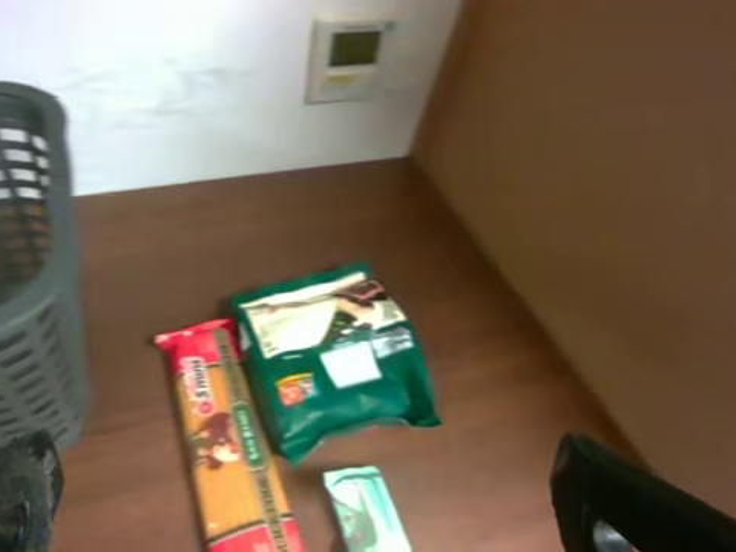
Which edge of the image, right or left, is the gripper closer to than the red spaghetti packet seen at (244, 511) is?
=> right
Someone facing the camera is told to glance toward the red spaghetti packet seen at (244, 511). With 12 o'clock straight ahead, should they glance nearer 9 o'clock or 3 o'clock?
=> 3 o'clock
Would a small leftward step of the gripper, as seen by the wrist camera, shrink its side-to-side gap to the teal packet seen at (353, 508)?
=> no
